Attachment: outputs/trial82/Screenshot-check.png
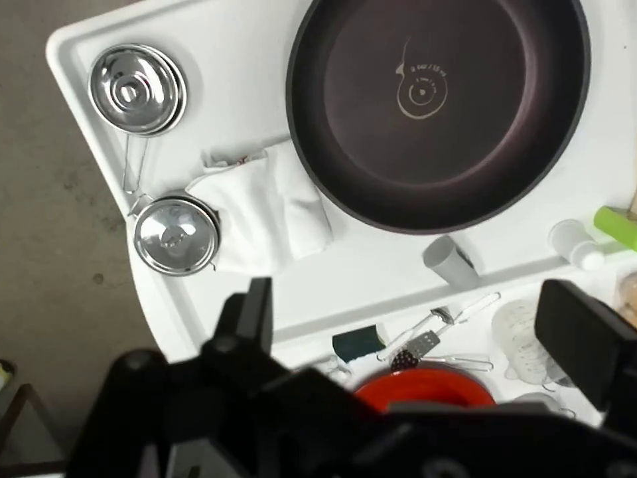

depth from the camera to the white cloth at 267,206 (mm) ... 575
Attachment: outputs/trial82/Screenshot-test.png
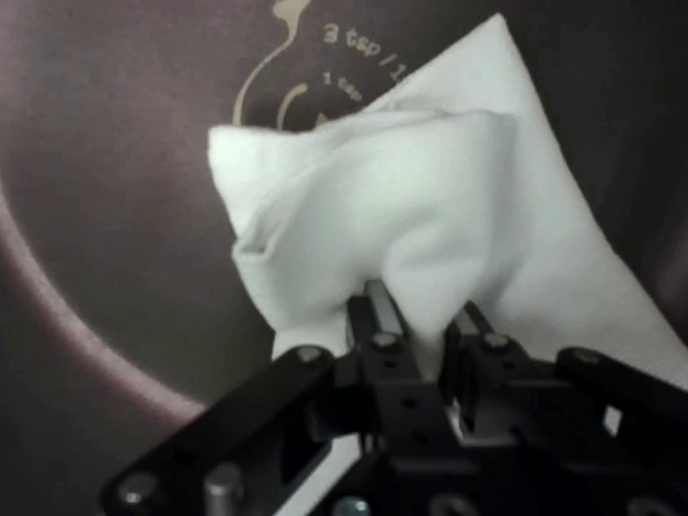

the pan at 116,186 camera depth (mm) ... 174
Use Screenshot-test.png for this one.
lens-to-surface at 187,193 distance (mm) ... 175
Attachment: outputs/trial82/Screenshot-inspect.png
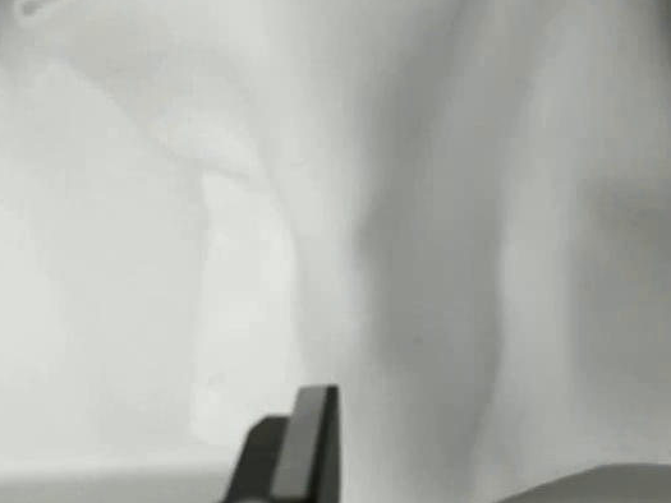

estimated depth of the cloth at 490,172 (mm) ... 224
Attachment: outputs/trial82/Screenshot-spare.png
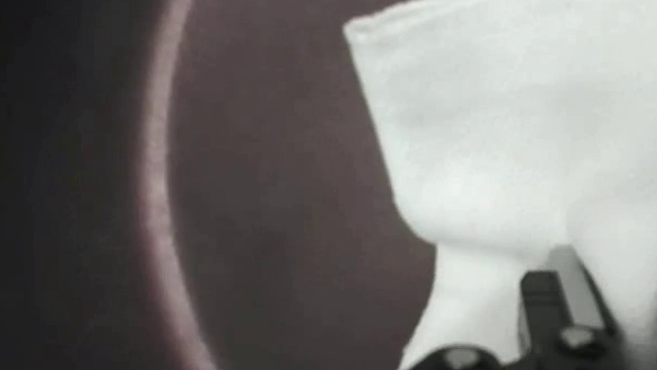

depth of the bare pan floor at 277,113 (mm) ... 218
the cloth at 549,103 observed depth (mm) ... 150
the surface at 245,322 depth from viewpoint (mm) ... 221
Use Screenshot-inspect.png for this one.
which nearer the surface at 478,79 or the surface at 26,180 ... surface at 478,79
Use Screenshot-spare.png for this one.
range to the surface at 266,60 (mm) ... 218
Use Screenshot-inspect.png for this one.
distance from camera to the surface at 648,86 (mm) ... 215
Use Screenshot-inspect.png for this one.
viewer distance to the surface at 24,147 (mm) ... 275
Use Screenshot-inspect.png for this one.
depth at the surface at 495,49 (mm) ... 217
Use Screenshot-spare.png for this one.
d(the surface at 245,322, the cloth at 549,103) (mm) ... 109
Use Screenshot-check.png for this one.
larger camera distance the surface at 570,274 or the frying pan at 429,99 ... surface at 570,274
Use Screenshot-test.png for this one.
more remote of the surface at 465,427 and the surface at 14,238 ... surface at 14,238
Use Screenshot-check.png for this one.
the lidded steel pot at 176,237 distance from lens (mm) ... 587
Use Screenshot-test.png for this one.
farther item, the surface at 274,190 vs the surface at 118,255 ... surface at 118,255
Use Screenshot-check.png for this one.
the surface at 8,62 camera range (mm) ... 1226
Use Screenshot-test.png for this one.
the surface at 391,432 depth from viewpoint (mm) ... 92
